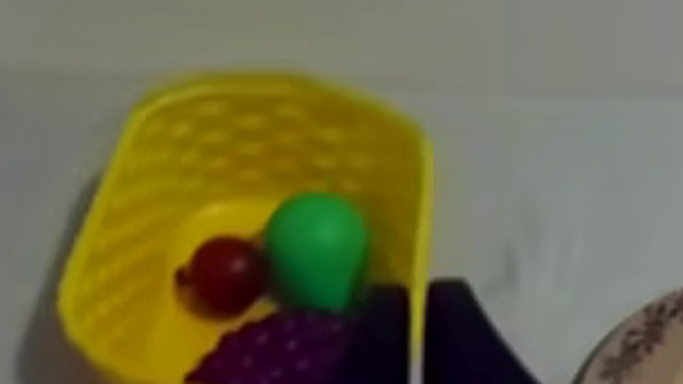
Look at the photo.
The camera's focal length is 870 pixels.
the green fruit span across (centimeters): 7
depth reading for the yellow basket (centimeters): 59
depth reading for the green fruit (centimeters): 54
